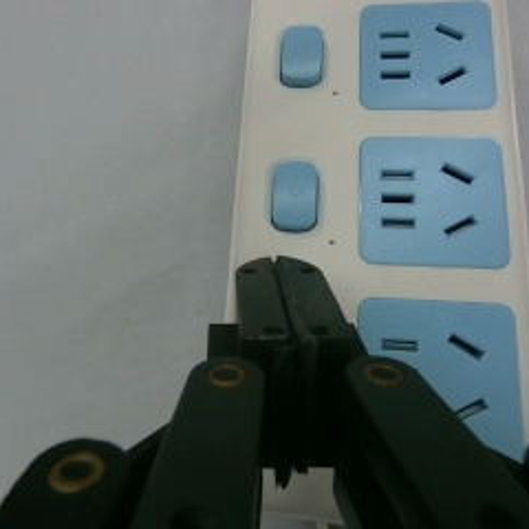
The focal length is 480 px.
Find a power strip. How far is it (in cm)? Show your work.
Position in the image: (380, 192)
Edges: (234, 229), (525, 229)
Apparent size = 525 - 234 = 291 px
Physical size: about 6.9 cm
Depth = focal length * physical size / apparent size = 480 * 6.9 / 291 = 11.4 cm
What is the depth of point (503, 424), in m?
0.101
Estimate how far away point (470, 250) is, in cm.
11.1
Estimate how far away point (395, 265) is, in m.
0.113
